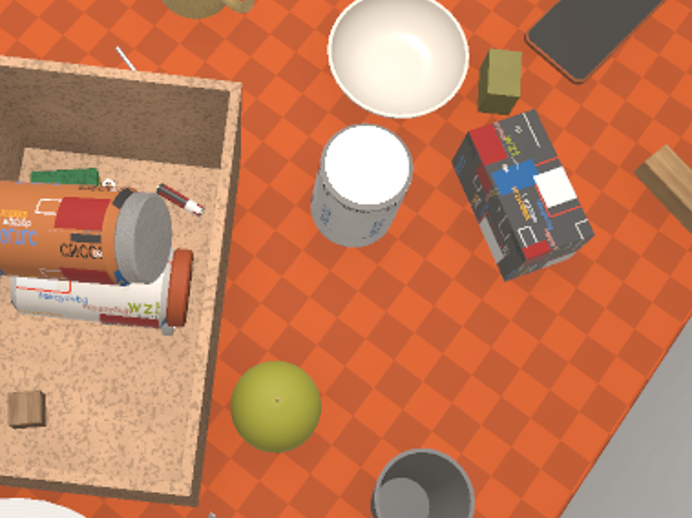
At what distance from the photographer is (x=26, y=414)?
0.82m

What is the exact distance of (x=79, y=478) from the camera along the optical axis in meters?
0.68

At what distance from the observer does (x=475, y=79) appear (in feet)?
3.21

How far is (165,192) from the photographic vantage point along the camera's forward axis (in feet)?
2.96

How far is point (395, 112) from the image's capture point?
3.102 ft

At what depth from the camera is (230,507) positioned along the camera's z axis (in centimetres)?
85.0

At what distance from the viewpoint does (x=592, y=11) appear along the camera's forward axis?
100.0cm

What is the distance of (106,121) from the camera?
83.9 cm
